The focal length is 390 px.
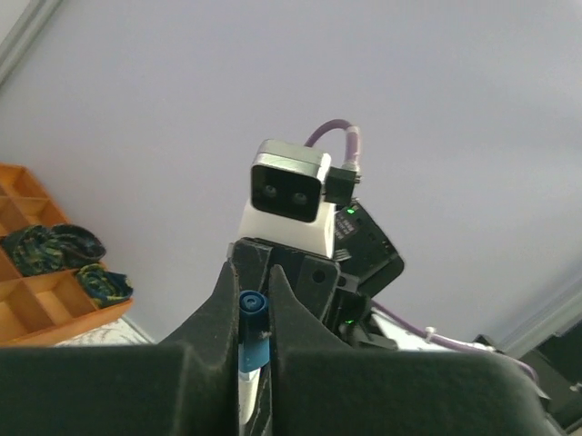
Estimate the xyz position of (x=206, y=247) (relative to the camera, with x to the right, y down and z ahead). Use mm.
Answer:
(-163, 57, 744)

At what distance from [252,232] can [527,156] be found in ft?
2.071

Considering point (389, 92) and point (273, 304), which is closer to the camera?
point (273, 304)

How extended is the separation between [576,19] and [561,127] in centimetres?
16.7

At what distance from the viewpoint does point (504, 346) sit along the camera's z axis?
0.753m

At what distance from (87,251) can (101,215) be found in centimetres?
11.5

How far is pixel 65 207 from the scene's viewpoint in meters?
0.728

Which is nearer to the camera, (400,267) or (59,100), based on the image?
(400,267)

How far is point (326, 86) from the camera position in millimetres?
682

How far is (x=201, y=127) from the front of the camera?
27.61 inches

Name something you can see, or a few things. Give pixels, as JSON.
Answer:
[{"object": "white barrel", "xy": [247, 386]}]

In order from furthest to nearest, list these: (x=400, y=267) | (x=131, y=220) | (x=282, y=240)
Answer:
1. (x=131, y=220)
2. (x=400, y=267)
3. (x=282, y=240)

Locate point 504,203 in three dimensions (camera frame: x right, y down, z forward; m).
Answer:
(0.372, -0.026, 0.709)

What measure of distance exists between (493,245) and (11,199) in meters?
0.836

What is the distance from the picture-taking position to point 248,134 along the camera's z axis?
703 millimetres

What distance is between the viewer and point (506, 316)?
0.751 m

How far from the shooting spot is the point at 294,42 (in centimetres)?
67.0

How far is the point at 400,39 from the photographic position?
26.13 inches
